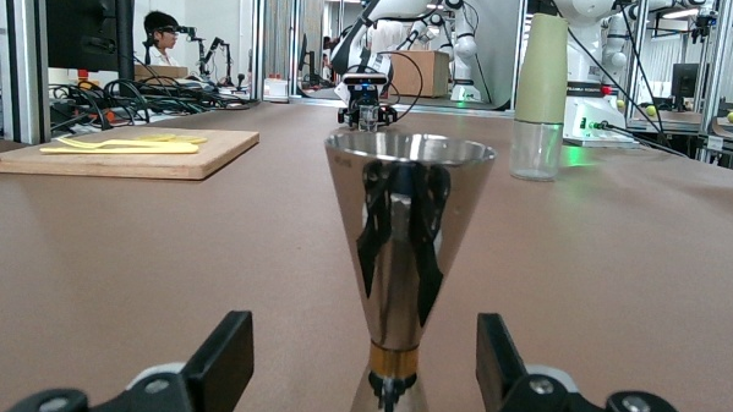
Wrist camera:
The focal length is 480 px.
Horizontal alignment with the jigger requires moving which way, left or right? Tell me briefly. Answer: Right for the jigger.
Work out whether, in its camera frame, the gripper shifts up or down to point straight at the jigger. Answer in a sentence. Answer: That's a move up.
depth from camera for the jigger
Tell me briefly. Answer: 10.6 centimetres, roughly.
